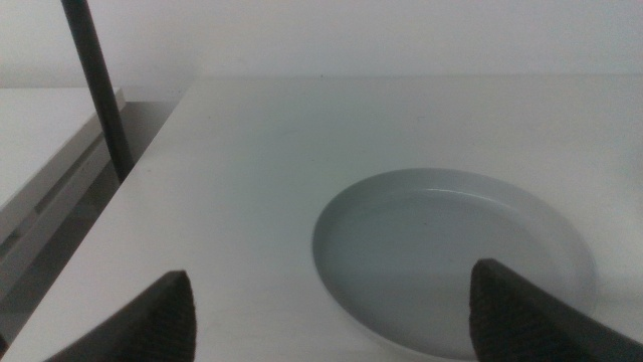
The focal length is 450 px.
Is the blue-grey bowl at 453,255 left or right of the robot hand?
Right.

The dark upright pole at 95,85: nearer than 20cm to the end effector's fingertips?
No.

How much approach distance remains between the fingertips and the blue-grey bowl at 453,255?
About 17.9cm.

